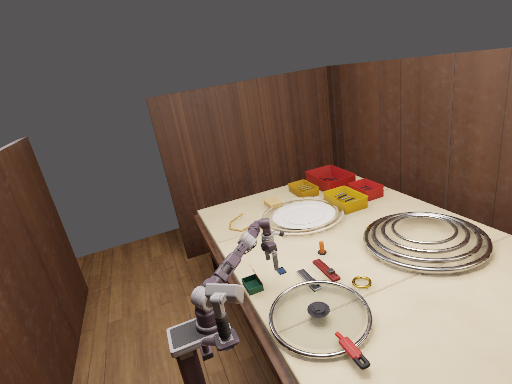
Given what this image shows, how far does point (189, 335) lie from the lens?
139.9cm

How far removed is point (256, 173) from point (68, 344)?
2426mm

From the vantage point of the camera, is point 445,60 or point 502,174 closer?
point 502,174

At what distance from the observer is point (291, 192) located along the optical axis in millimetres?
3276

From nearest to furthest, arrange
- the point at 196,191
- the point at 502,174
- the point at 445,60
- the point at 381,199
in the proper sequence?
the point at 502,174 → the point at 445,60 → the point at 381,199 → the point at 196,191

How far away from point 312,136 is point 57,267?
2.976m

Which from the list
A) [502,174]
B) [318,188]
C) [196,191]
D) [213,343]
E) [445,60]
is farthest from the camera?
[196,191]

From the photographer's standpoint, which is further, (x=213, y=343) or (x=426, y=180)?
(x=426, y=180)

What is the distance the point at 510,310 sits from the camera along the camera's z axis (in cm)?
153.3

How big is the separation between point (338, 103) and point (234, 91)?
120.5 cm

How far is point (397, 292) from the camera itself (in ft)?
5.761

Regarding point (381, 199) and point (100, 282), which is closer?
point (381, 199)

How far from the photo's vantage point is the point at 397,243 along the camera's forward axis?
2.019 m

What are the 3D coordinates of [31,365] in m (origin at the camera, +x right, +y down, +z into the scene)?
(-1.325, 1.024, 1.969)

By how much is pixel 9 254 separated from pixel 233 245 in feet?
4.687

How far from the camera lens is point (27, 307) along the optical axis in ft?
6.961

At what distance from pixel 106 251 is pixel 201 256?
1432mm

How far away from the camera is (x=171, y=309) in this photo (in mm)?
3112

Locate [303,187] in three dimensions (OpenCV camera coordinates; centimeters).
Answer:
(46.2, -4.4, 324.2)

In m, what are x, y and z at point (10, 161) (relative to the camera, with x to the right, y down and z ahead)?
(-1.840, -0.229, 2.501)

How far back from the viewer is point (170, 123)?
3.418 meters

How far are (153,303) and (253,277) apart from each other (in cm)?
164.4

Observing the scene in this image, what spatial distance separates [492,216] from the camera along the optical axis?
2416 mm
